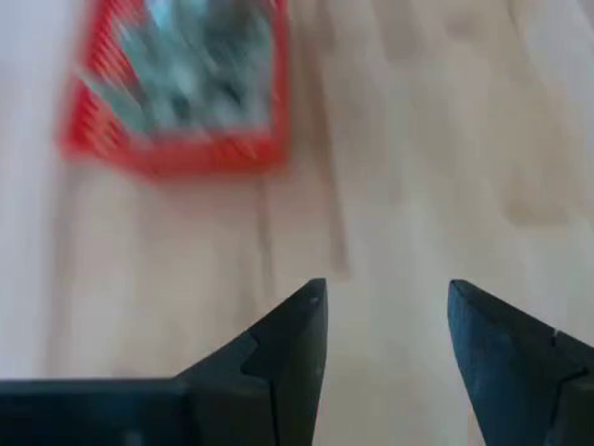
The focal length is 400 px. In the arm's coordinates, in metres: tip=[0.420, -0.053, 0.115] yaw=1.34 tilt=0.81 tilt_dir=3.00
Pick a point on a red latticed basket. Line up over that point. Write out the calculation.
Red latticed basket: at (234, 150)
Spot straight below the gripper: (394, 354)
Error right in the picture ≈ -0.072 m
Error up in the picture ≈ 0.087 m
Picture right, in the arm's axes = (cos(yaw), sin(yaw)) = (cos(1.34), sin(1.34)) = (0.229, 0.973)
Picture up, in the arm's axes = (-sin(yaw), cos(yaw)) = (-0.973, 0.229)
Move = error right × picture right + error up × picture up = -0.072 × (0.229, 0.973) + 0.087 × (-0.973, 0.229) = (-0.101, -0.050) m
New position = tip + move = (0.420, -0.053) + (-0.101, -0.050) = (0.319, -0.103) m
Distance to move = √((-0.101)² + (-0.050)²) = 0.113 m
Already lined up (within 0.02 m)? 0.113 ≥ 0.02, so no
